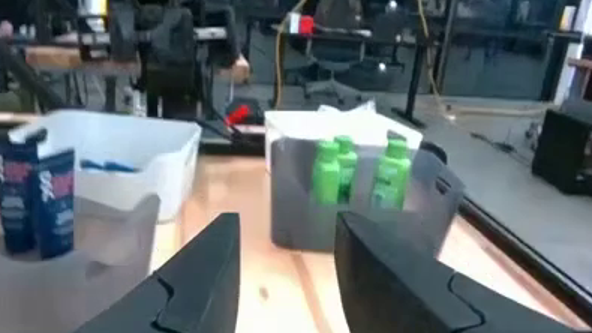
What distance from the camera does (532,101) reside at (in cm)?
541.7

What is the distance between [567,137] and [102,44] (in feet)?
11.524

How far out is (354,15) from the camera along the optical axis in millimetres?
4535

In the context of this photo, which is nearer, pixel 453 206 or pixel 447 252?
pixel 453 206

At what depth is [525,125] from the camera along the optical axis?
4.934 metres

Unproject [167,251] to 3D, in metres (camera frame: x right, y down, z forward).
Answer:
(-0.127, 0.083, 0.472)

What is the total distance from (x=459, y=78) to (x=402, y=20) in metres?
1.027

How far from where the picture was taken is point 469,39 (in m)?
5.128

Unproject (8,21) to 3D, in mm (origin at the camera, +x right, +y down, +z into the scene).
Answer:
(-1068, -537, 1698)

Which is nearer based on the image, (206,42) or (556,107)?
(206,42)

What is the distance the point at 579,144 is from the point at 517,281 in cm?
326.9

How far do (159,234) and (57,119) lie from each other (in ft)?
0.734

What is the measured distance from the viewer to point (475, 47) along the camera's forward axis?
5.162 metres

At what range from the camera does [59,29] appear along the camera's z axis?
70.37 inches

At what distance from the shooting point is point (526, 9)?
5.125 meters

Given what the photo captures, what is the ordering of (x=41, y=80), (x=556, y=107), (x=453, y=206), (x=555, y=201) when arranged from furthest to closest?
(x=556, y=107) → (x=555, y=201) → (x=41, y=80) → (x=453, y=206)

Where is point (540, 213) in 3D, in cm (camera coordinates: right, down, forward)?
(142.7, 27.6, 301.0)

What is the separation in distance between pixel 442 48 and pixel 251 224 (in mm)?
4934

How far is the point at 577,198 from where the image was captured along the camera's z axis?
334.1 cm

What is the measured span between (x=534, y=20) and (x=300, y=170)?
5379 mm

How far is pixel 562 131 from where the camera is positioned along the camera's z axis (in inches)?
136.26

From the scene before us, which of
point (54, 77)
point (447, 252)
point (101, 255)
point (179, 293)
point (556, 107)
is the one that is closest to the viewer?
point (179, 293)

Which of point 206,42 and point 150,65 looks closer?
point 150,65
